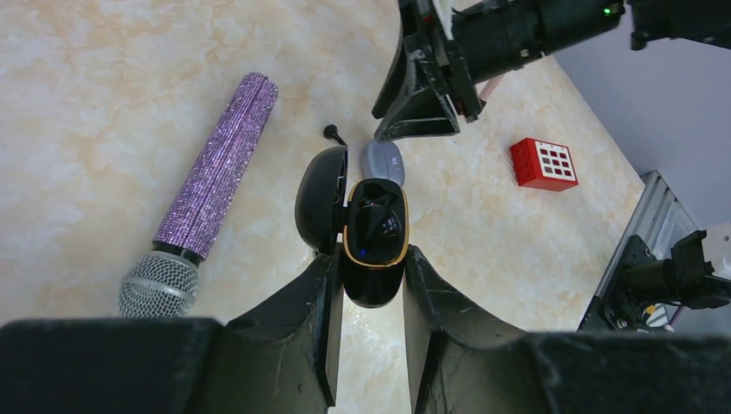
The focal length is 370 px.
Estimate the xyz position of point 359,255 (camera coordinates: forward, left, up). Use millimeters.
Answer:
(119, 4, -16)

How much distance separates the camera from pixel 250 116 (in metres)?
0.335

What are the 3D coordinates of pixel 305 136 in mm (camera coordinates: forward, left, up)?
(397, 70, 75)

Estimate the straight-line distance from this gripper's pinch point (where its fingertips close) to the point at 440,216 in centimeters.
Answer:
31.5

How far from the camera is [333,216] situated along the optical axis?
11.9cm

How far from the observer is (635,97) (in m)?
0.715

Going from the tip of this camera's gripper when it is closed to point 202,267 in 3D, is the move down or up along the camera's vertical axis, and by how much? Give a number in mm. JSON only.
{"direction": "down", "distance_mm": 32}

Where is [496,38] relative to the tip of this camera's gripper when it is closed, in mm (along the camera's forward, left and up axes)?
(119, -91, 141)

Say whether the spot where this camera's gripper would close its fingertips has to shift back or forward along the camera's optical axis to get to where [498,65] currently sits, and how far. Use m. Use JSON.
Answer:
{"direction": "forward", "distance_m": 0.132}

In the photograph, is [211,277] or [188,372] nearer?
[188,372]

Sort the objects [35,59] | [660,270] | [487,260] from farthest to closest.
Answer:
[660,270], [487,260], [35,59]

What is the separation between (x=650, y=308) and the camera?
0.579m

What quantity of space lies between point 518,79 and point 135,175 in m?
0.582

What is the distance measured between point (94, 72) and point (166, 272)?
0.198 metres

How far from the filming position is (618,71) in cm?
70.8

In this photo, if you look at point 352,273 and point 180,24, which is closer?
point 352,273

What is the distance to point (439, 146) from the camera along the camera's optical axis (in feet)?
1.603

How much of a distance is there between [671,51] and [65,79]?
0.863m

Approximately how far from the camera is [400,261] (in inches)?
4.83

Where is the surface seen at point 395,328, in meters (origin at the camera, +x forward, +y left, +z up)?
(0.377, -0.024, -0.123)

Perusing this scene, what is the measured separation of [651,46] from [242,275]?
0.777 m

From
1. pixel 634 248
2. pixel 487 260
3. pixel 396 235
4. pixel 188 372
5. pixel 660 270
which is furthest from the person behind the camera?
pixel 634 248

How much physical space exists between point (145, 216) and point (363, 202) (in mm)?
251

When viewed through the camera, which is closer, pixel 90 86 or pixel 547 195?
pixel 90 86

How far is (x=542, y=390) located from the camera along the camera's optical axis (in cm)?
3.2

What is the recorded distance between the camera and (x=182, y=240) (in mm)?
270

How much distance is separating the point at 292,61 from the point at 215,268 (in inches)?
9.60
